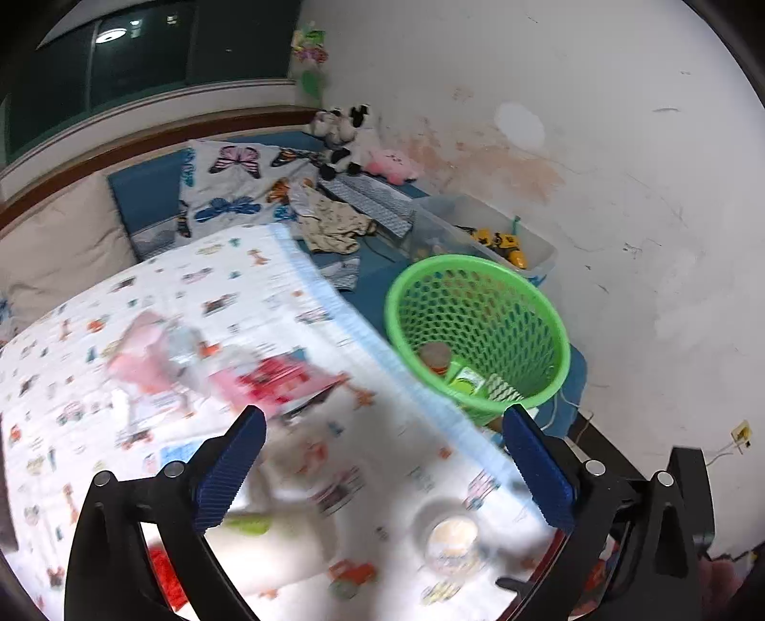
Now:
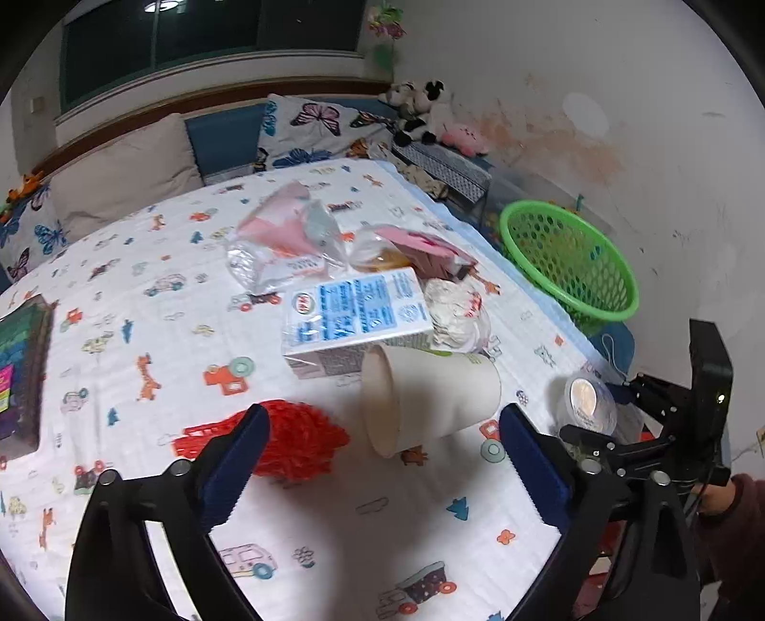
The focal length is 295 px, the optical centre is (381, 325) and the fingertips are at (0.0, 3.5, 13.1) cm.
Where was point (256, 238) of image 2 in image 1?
[123, 376]
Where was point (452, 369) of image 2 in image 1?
[260, 551]
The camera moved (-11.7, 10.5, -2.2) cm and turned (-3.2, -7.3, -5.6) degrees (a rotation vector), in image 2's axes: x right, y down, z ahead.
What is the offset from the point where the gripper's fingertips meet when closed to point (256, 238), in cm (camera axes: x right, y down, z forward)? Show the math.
In image 1: (123, 376)
Lens distortion: too large to triangulate
Estimated depth ≈ 27.0 cm
Right of the camera ≈ -12.7 cm
Down from the camera ≈ -8.8 cm
From the fingertips = (right, down, depth) - fingertips = (-12.7, -8.8, 27.0) - (0.0, 3.5, 13.1) = (-12.7, -12.3, 13.9) cm
Is that point where the fingertips would close? no
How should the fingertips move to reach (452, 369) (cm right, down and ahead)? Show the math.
In image 1: (260, 551)
Lens distortion: too large to triangulate
Estimated depth ≈ 17.4 cm
Right of the camera = (x - centre x) * depth / focal length = (452 - 381) * 17.4 / 295 = 4.2 cm
Down from the camera = (y - centre y) * depth / focal length = (369 - 325) * 17.4 / 295 = 2.6 cm
From the fingertips = (right, down, depth) - fingertips = (4.2, 2.6, 17.4) - (0.0, 3.5, 13.1) = (4.2, -0.9, 4.3) cm
Is that point where the fingertips would close? no
